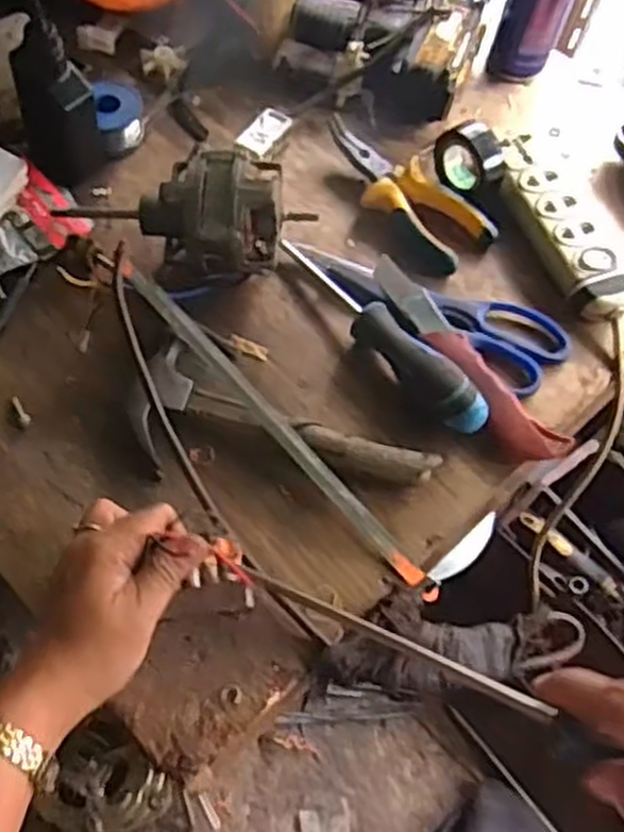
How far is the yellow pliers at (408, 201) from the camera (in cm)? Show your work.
Edge pixels: (333, 113), (483, 252)
Physical span across the line of sight ~ 16.0 cm
Span in pixels = sqrt((483 - 333)**2 + (252 - 113)**2) = 205 px
Focal length ~ 830 px
Distance = focal length * physical span / span in pixels = 830 * 16.0 / 205 = 64.8 cm
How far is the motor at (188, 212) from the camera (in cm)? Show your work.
Edge pixels: (55, 212), (316, 220)
Physical span across the line of sight ~ 18.4 cm
Span in pixels = sqrt((316 - 55)**2 + (220 - 212)**2) = 261 px
Distance = focal length * physical span / span in pixels = 830 * 18.4 / 261 = 58.5 cm
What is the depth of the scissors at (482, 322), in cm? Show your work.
Edge pixels: (299, 248), (538, 388)
Physical span across the line of sight ~ 20.1 cm
Span in pixels = sqrt((538 - 299)**2 + (388 - 248)**2) = 277 px
Distance = focal length * physical span / span in pixels = 830 * 20.1 / 277 = 60.2 cm
